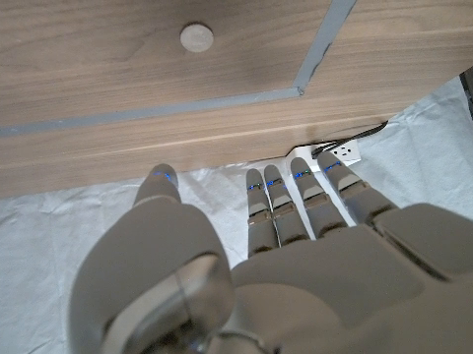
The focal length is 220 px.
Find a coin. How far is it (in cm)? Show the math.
Position in the image: (196, 36)
Endpoints: (180, 38), (213, 38)
Size in pixels = 213 - 180 = 33 px
Real size ≈ 2.3 cm
Distance from the camera = focal length * real size / size in pixels = 220 * 2.3 / 33 = 15.3 cm
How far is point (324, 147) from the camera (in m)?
0.430
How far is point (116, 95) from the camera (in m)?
0.208
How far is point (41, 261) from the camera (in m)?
0.464
